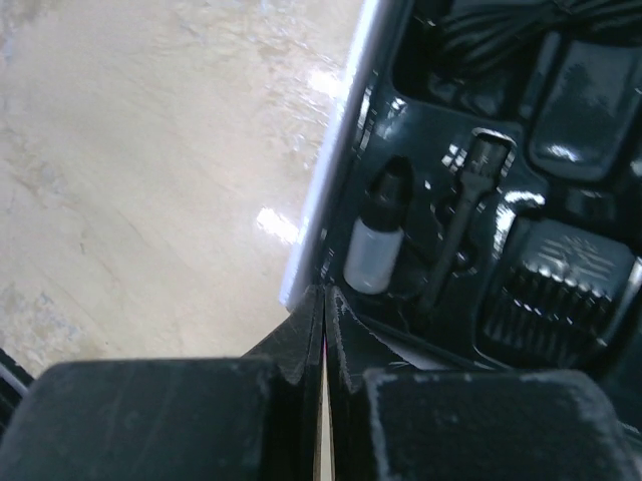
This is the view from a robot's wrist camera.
Query: will need to grip the small bottle, how wide is it
(Unit: cm) Number only.
Result: 1.9
Query: what length is the small bottle
(Unit: cm) Number only.
Result: 6.0
